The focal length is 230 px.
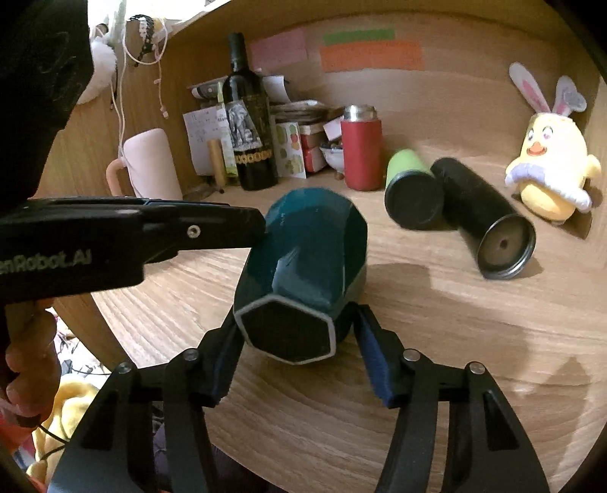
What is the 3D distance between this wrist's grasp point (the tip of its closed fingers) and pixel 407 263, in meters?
0.11

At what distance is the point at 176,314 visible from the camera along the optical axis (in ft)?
0.55

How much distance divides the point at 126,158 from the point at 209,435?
0.40m

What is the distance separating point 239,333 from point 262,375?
0.131 ft

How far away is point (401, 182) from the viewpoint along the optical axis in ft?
0.68

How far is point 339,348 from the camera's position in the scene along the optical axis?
5.15 inches

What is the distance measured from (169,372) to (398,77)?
509 millimetres

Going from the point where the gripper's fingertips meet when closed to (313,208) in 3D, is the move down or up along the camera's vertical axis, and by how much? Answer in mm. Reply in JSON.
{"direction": "up", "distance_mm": 59}

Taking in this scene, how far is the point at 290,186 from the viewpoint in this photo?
394 millimetres

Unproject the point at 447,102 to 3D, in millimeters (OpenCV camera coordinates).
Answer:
(275, -276, 303)

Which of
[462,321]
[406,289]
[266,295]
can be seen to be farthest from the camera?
[406,289]

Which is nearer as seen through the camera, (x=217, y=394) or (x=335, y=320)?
(x=217, y=394)

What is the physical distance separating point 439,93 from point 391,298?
40.6 centimetres

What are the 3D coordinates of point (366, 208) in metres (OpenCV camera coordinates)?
(0.086, -0.055, 0.288)

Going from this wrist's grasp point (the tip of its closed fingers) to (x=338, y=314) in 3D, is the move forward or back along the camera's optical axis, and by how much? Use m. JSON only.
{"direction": "back", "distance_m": 0.036}

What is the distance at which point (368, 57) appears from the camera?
1.061ft

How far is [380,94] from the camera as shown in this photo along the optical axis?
36.2 centimetres

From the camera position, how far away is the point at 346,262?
0.346ft

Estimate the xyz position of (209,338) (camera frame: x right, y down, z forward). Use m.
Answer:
(-0.037, 0.036, 0.087)

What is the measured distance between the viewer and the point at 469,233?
16.2 centimetres

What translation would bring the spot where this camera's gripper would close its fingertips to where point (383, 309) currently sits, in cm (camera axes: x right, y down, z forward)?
(5.7, 0.3, 2.2)

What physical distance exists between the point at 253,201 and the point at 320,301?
29.8 centimetres

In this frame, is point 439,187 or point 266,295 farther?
point 439,187

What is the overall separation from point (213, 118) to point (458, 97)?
480mm

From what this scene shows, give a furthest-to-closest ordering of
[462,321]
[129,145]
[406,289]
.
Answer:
[129,145] → [406,289] → [462,321]

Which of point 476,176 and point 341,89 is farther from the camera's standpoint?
point 341,89

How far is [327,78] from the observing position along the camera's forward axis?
38.9cm
